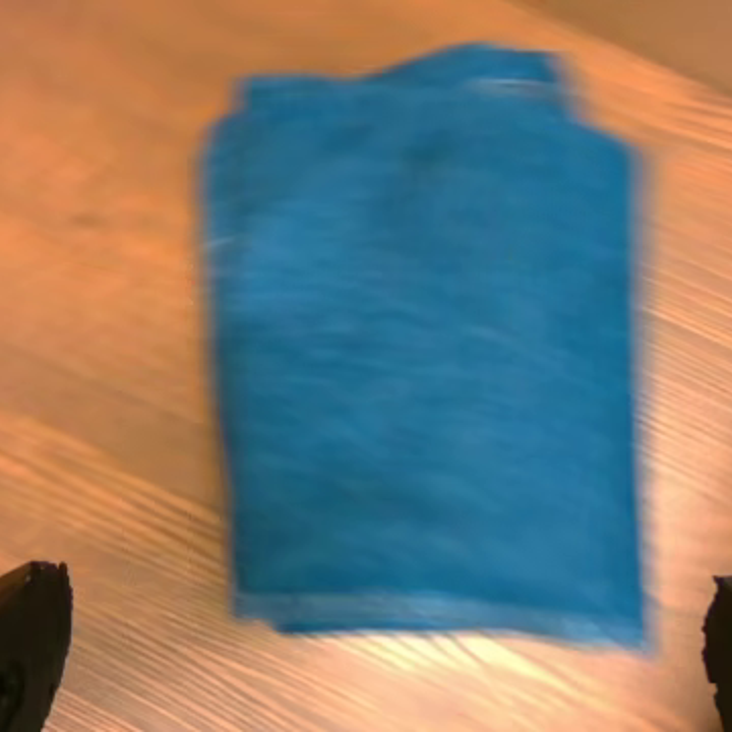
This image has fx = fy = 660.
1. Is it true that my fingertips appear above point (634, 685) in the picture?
yes
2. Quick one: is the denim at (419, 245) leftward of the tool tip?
no
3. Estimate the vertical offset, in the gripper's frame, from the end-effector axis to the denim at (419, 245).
down by 3.0 cm
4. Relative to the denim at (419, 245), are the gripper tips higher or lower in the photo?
lower
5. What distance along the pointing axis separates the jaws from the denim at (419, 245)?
29.5 cm
